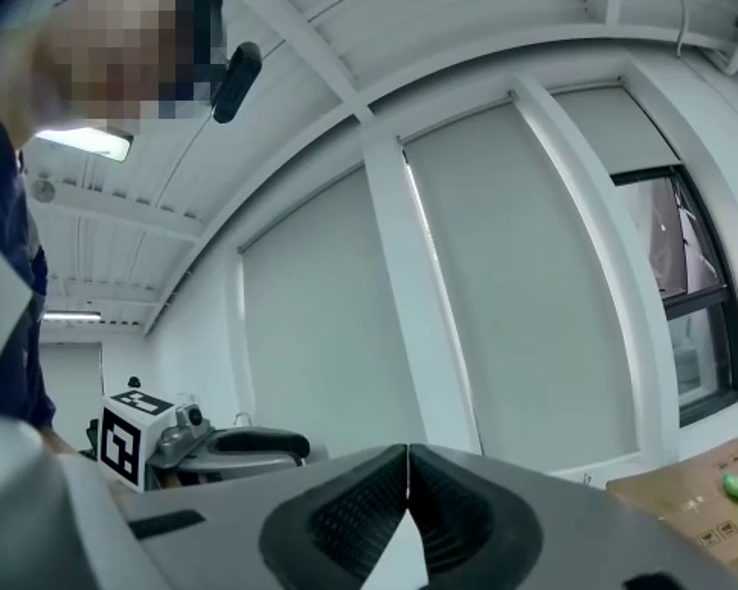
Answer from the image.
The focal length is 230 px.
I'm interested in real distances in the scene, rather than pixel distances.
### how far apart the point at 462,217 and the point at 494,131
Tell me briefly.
Around 61.8 cm, point to point.

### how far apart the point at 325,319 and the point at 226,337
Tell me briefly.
Around 105.9 cm, point to point.

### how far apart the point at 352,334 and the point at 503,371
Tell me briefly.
Around 84.1 cm, point to point.

